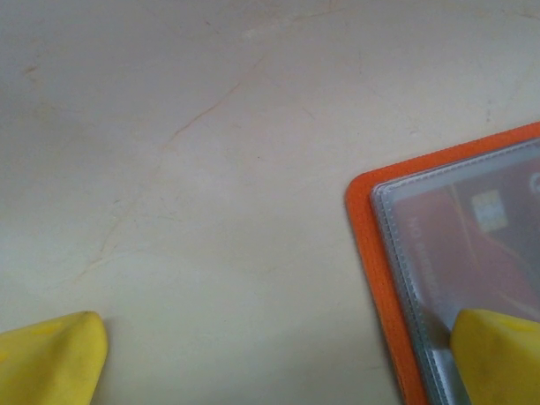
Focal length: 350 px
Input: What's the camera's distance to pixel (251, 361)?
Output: ~9.8cm.
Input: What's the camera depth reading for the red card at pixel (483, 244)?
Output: ~10.2cm.
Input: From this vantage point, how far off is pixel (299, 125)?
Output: ~10.1cm.
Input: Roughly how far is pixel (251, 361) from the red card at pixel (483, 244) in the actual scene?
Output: ~7.6cm.
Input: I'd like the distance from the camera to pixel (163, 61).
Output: ~10.0cm.
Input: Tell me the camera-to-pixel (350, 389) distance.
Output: ~9.9cm.
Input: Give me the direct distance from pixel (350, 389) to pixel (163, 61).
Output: ~10.9cm.
